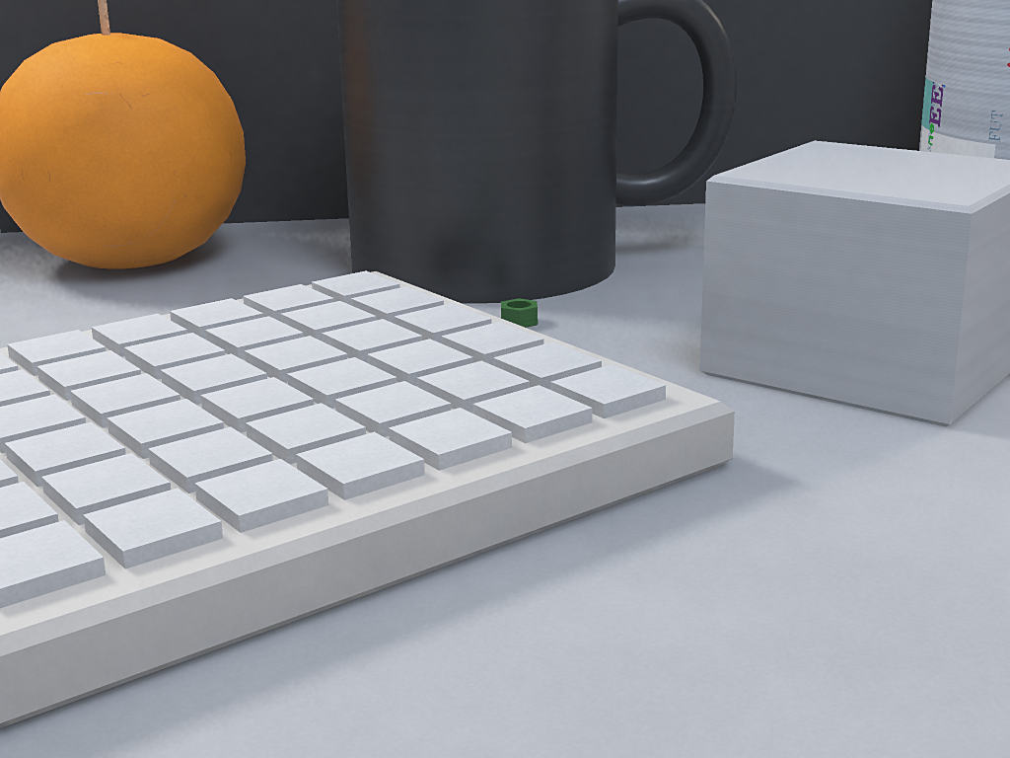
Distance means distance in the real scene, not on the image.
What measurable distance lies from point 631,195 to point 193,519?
0.23 m

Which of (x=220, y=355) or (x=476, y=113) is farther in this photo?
(x=476, y=113)

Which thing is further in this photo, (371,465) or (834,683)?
(371,465)

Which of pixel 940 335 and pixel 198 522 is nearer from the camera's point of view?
pixel 198 522

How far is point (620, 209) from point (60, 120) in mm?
198

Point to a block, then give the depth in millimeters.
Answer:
[860, 277], 285 millimeters

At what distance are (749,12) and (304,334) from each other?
0.788 ft

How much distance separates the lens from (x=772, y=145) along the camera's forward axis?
48.5 cm

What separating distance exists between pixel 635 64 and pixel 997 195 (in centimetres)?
21.1

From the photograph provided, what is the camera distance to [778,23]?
47.0 cm

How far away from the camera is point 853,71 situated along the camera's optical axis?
47.9 cm

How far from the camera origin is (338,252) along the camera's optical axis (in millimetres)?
432

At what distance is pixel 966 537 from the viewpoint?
23.6cm

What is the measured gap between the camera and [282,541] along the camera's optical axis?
209mm

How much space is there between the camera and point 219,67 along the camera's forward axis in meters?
0.46

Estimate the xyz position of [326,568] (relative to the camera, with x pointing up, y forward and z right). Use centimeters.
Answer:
(-3.0, 21.2, -2.8)

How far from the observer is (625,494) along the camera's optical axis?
250 millimetres

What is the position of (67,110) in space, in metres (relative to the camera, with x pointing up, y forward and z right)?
(0.075, 0.376, -0.122)
